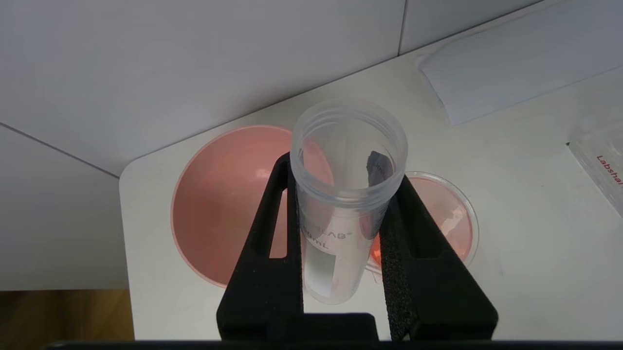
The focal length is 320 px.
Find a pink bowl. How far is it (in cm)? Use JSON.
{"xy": [224, 179], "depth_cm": 33.4}
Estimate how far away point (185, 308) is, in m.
0.33
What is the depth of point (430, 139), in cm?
34.9
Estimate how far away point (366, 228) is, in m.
0.10
